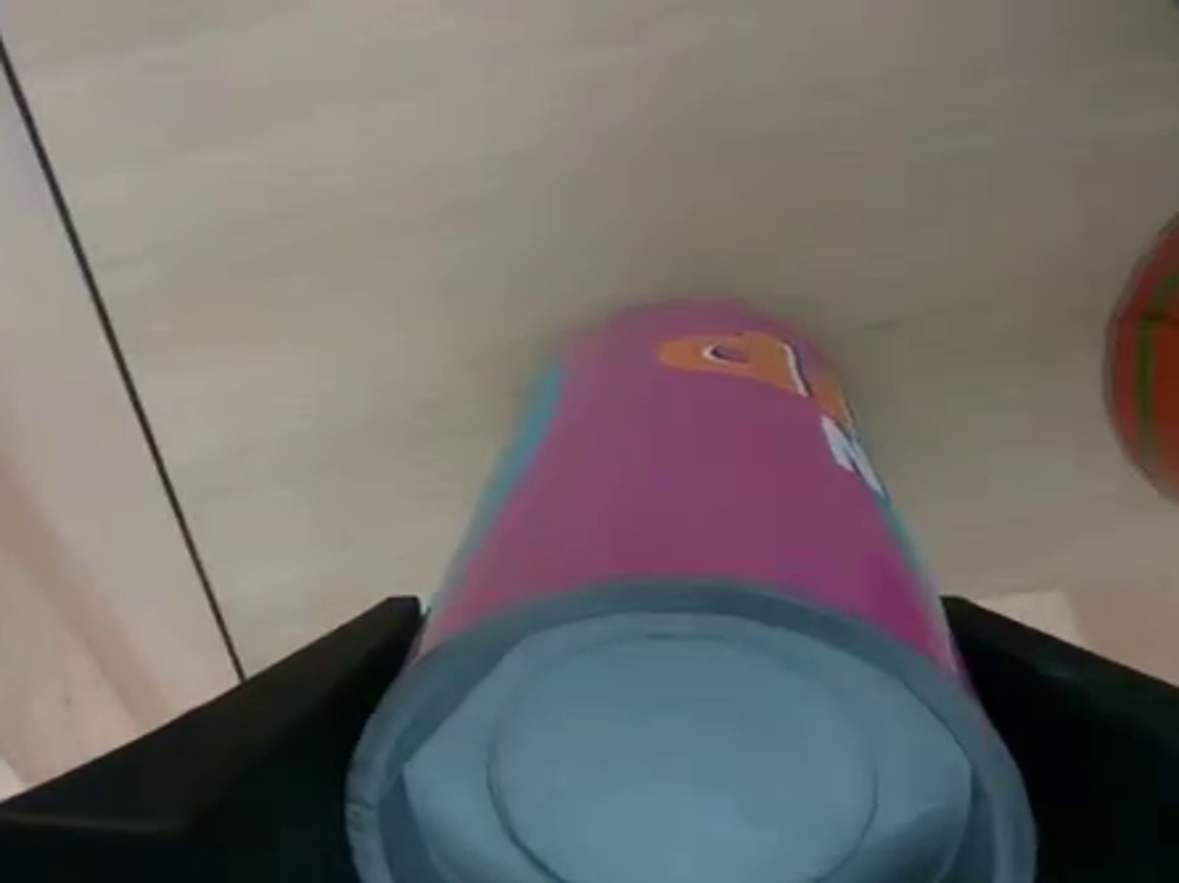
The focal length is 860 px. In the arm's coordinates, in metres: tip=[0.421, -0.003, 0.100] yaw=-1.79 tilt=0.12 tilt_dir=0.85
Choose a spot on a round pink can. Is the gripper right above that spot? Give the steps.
Round pink can: at (685, 572)
Going straight down, the gripper lands at: (685, 624)
Offset right in the image ~ 0.000 m
Offset up in the image ~ 0.023 m
Image right, in the arm's axes = (cos(yaw), sin(yaw)) = (cos(-1.79), sin(-1.79)) = (-0.217, -0.976)
Image up, in the arm's axes = (-sin(yaw), cos(yaw)) = (0.976, -0.217)
Move = offset right * image right + offset up * image up = 0.000 * (-0.217, -0.976) + 0.023 * (0.976, -0.217) = (0.022, -0.005) m
New position = tip + move = (0.421, -0.003) + (0.022, -0.005) = (0.443, -0.008) m
Length of the move = sqrt(0.022**2 + (-0.005)**2) = 0.023 m
Lined up (within 0.02 m)? 0.023 >= 0.02, so no
